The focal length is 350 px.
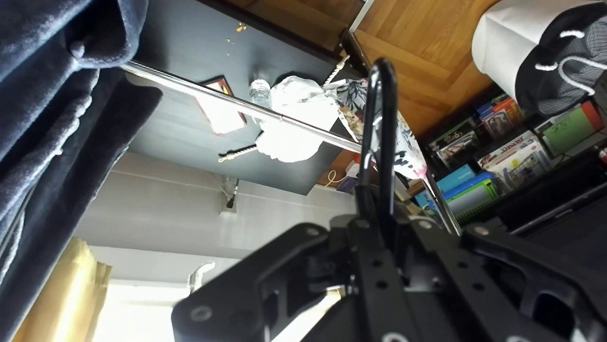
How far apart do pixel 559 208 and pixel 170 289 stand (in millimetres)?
1545

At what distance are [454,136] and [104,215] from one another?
1.636 metres

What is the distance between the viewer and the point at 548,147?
1584 mm

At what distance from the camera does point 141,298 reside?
1.165 m

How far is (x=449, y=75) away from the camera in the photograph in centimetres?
169.2

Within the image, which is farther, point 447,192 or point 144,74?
point 447,192

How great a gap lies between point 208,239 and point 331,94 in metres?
0.852

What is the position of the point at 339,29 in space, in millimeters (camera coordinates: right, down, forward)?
(136, -586, 1427)

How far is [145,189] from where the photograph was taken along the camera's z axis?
54.81 inches

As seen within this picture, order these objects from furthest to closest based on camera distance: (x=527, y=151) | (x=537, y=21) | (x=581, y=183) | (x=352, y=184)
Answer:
1. (x=352, y=184)
2. (x=527, y=151)
3. (x=581, y=183)
4. (x=537, y=21)

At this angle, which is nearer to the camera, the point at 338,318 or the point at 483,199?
the point at 338,318

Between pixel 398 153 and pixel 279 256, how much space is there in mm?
702

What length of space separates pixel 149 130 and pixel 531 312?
1.170 meters

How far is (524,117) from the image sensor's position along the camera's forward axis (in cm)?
168.6

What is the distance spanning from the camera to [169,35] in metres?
0.900

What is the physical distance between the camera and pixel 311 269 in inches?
4.67

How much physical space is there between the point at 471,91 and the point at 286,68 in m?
1.186

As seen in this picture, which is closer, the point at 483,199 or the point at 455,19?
the point at 455,19

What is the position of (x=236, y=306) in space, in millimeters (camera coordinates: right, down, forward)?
(-17, 33, 86)

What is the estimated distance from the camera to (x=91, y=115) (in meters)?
0.676

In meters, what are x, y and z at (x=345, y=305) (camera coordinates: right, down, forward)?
(0.010, 0.034, 0.090)

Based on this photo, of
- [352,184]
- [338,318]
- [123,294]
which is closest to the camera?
[338,318]

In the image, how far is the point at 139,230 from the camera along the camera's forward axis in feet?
4.179
